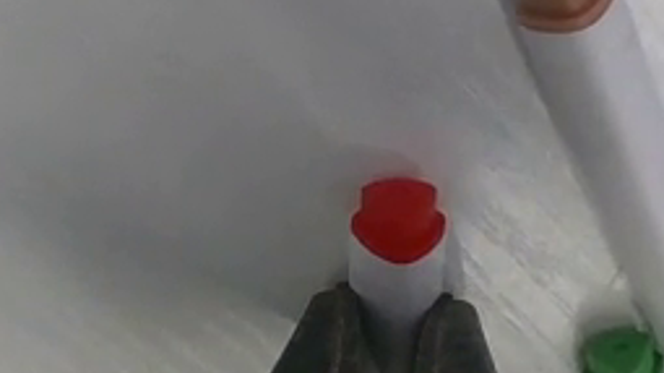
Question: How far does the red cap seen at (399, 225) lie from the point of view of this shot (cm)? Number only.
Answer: 13.3

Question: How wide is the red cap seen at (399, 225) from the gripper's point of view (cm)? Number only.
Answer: 1.2

